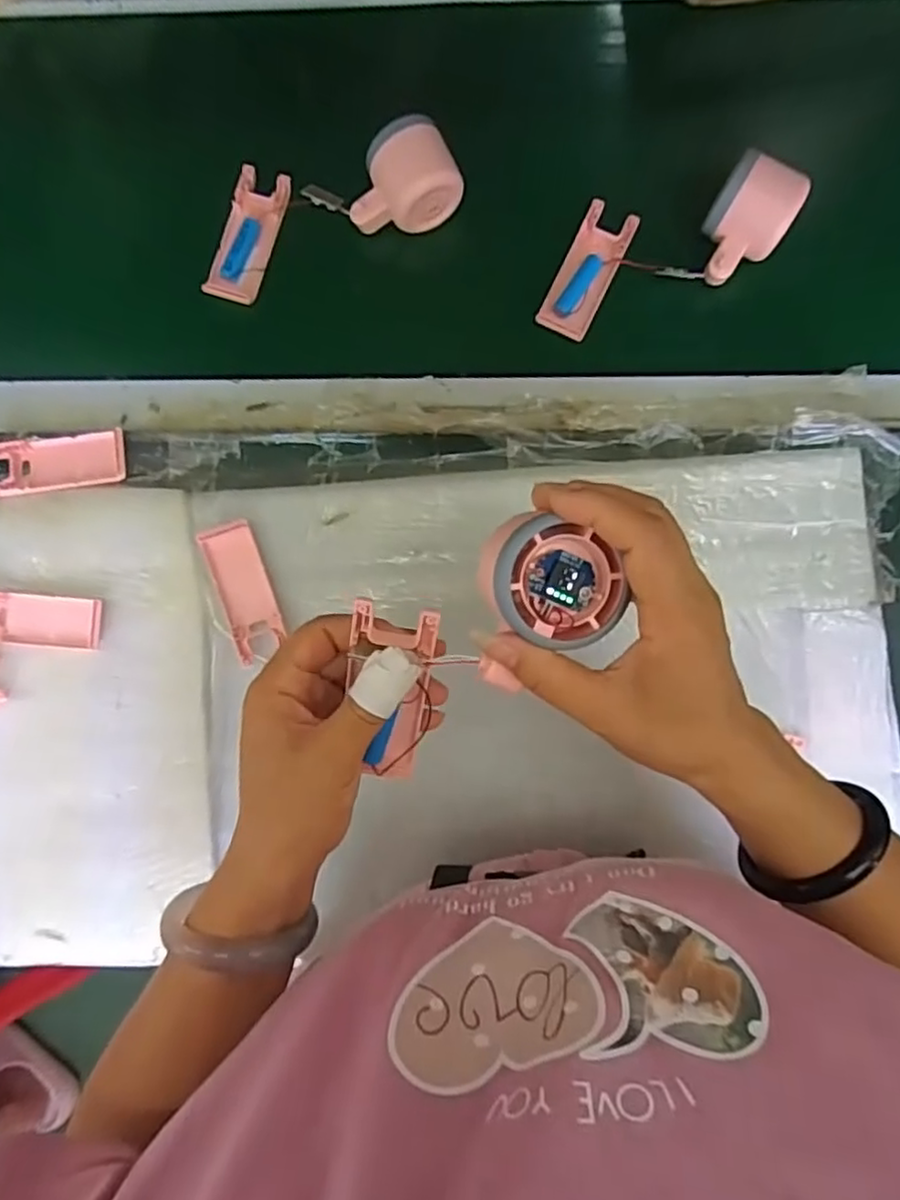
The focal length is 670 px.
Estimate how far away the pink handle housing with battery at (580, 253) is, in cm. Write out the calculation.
Edge pixels: (632, 214), (570, 340)
Actual size ≈ 10.8 cm
Size in pixels = √((632 − 570)² + (340 − 214)²) = 140 px
Distance = focal length × actual size ÷ size in pixels = 670 × 10.8 ÷ 140 = 51.7 cm
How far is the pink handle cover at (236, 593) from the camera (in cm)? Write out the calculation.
Edge pixels: (220, 526), (268, 660)
Actual size ≈ 10.6 cm
Size in pixels = √((268 − 220)² + (660 − 526)²) = 142 px
Distance = focal length × actual size ÷ size in pixels = 670 × 10.6 ÷ 142 = 50.0 cm
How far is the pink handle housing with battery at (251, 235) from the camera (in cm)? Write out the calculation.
Edge pixels: (283, 173), (238, 304)
Actual size ≈ 10.8 cm
Size in pixels = √((283 − 238)² + (304 − 173)²) = 139 px
Distance = focal length × actual size ÷ size in pixels = 670 × 10.8 ÷ 139 = 52.1 cm
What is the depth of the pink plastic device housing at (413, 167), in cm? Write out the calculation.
Edge pixels: (412, 114), (412, 234)
Actual size ≈ 9.0 cm
Size in pixels = 234 − 114 = 120 px
Distance = focal length × actual size ÷ size in pixels = 670 × 9.0 ÷ 120 = 50.2 cm
